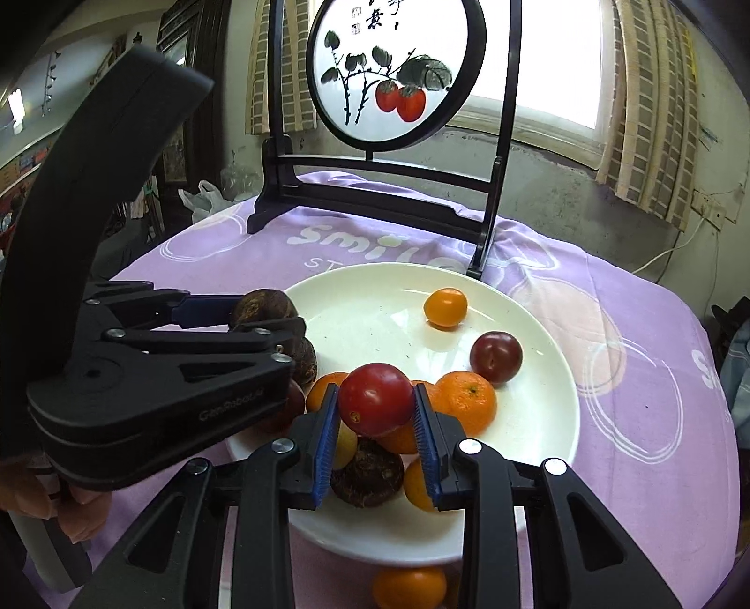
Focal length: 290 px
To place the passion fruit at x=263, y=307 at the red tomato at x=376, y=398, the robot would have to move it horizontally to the right in the image.
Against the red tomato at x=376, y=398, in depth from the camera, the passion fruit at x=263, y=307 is farther.
